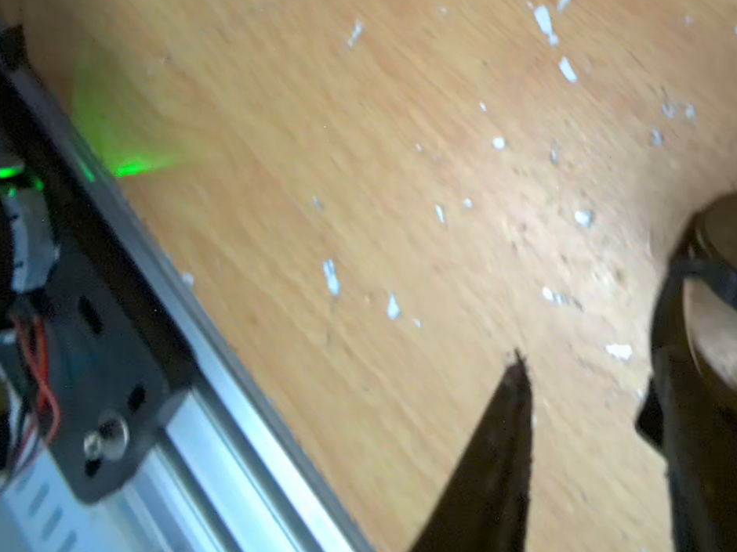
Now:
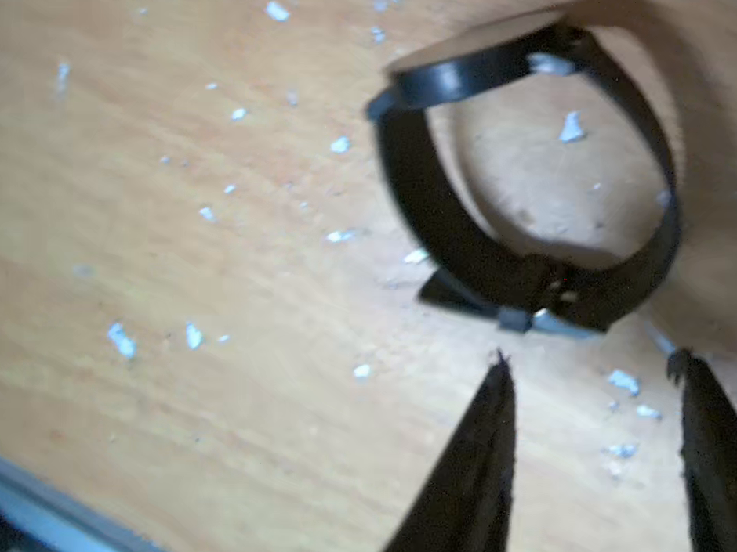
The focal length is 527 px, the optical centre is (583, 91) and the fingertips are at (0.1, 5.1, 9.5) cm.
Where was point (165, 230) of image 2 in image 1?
[398, 208]
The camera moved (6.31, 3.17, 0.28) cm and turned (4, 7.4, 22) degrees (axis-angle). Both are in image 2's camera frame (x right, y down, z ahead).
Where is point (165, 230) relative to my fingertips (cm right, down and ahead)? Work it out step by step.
Match in image 1: (398, 208)
Lens distortion: small
With the camera's turn undone = (398, 208) rotated by (-4, -7.4, -22) degrees = (384, 333)
Shift in x = 384 − 165 = 219 px
Pixels from centre = 384 − 583 = -199 px
Depth = (focal length × move right − pixels from centre × move ahead) ÷ shift = (527 × 6.31 − (-199) × 0.28) ÷ 219 = (3325.37 − (-55.72)) ÷ 219 = 3381.09 ÷ 219 = 15.4 cm
Right of the camera ≈ -12.3 cm
Down from the camera ≈ 3.8 cm
Offset = (right, down, depth) − fingertips = (-12.3, 3.8, 15.4) − (0.1, 5.1, 9.5) = (-12.4, -1.3, 5.9) cm
Between the fingers? no
